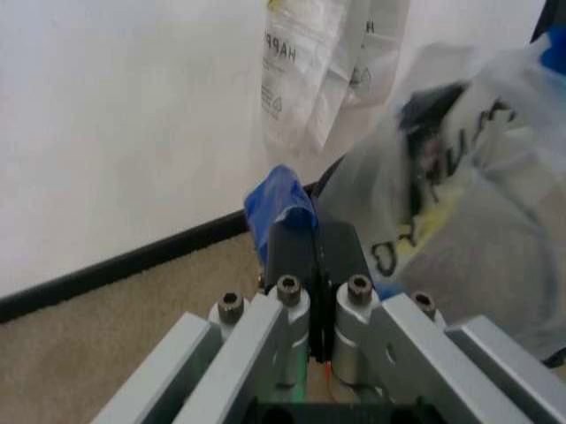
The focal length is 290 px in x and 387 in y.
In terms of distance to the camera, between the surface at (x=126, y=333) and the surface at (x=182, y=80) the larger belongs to the surface at (x=126, y=333).
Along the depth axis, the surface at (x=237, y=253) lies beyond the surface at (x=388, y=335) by five hundred seventy-five millimetres.
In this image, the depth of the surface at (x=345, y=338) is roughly eighty-eight millimetres.
